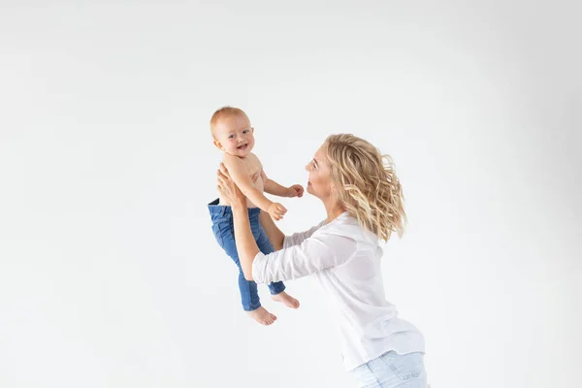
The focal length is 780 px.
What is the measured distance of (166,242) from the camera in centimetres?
407

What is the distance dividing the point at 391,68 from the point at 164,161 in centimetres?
124

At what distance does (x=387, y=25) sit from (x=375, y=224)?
152cm

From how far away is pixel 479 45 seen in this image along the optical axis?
358cm

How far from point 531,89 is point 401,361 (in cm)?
157

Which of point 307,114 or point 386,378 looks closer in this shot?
point 386,378

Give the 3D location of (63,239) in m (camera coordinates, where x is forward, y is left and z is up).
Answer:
(4.12, 1.20, -0.24)

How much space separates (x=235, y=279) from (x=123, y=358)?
76cm

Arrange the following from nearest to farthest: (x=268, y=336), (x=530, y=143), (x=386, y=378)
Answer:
(x=386, y=378) → (x=530, y=143) → (x=268, y=336)

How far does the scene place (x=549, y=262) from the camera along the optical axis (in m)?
3.54

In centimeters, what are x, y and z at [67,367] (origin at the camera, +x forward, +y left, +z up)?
(423, 121, -94)

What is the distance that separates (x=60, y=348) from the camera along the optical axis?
13.8 feet

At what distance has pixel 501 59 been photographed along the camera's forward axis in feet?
11.5

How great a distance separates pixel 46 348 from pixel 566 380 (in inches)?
105

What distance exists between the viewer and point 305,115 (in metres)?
3.88

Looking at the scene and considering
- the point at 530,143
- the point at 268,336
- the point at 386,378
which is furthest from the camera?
the point at 268,336

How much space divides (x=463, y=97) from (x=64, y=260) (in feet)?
7.23

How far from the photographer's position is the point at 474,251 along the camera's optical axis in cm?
371

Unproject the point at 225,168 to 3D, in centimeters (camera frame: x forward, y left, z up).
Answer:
(251, 21, 8)

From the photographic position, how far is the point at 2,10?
3934 millimetres

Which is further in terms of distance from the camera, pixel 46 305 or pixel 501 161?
pixel 46 305

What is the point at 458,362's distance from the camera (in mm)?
3885

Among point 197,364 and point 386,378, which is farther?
point 197,364
